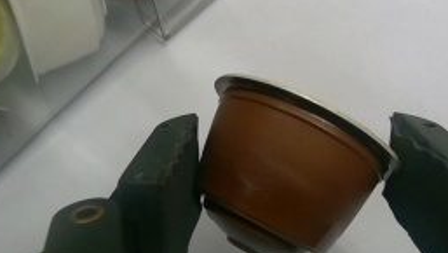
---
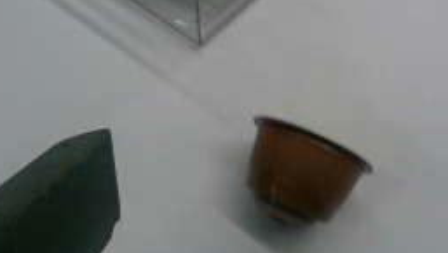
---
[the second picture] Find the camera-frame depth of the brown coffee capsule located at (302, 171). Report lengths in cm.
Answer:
14.1 cm.
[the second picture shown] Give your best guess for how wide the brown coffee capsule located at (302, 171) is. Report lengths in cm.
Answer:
4.0 cm.
